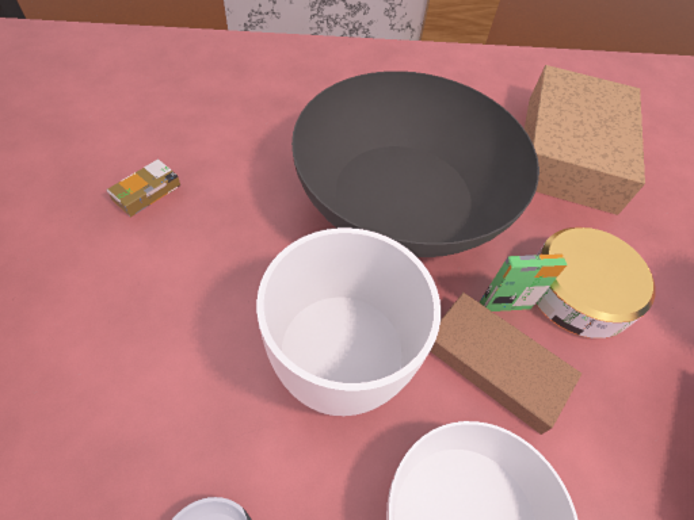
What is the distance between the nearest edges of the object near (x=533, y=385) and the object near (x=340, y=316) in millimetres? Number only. 12
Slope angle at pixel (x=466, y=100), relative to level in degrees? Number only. 76
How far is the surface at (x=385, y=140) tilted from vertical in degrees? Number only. 52
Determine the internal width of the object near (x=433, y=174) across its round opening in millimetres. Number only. 192
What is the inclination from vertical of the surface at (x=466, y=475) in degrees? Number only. 90
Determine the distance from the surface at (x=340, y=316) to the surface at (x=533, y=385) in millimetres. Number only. 138
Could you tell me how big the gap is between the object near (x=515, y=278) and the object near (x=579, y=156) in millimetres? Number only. 121
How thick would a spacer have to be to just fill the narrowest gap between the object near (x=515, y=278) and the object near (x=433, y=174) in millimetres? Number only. 20
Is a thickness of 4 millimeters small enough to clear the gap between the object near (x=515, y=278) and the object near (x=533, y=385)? yes
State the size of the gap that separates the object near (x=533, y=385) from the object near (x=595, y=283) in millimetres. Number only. 33
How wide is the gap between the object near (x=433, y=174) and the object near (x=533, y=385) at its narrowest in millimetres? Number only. 29
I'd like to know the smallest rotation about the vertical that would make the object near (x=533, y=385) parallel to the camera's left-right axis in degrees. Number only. 40
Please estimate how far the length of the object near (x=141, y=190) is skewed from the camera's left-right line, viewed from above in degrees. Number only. 49
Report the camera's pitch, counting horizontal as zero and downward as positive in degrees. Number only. 56
